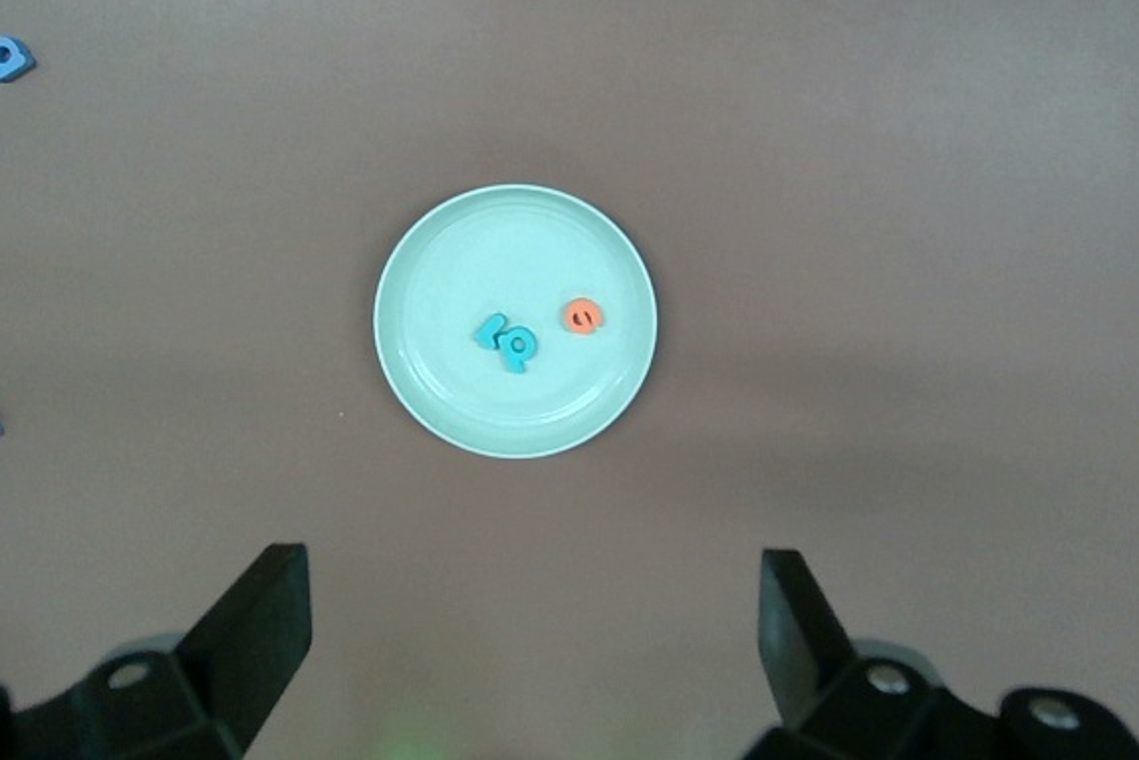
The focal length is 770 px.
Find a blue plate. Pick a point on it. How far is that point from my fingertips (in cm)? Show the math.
Where the fingertips would meet: pixel (541, 566), depth ≈ 16.4 cm
Blue plate: pixel (514, 253), depth ≈ 54.9 cm
Forward = object depth − fingertip depth = 54.9 − 16.4 = 38.5 cm
Right of the fingertips ≈ -4.4 cm
Down from the fingertips ≈ -8.4 cm
Distance = √(forward² + right² + down²) = √(38.5² + (-4.4)² + (-8.4)²) = 39.7 cm
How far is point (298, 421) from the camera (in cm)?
57.4
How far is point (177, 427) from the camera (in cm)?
57.2
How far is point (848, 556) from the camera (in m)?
0.609
